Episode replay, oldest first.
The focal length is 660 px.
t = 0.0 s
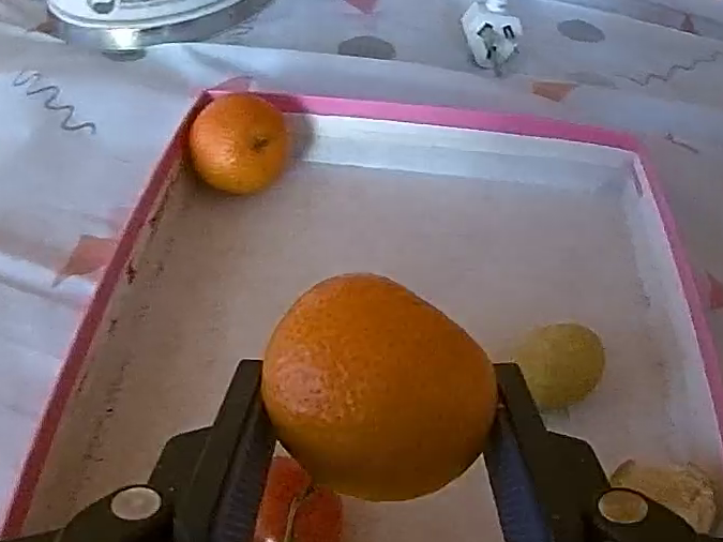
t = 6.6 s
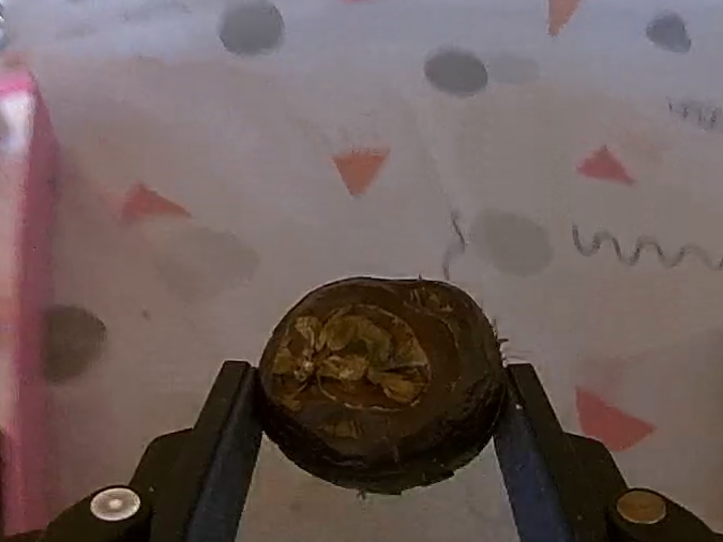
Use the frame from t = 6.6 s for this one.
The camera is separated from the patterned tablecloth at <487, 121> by 284 mm.
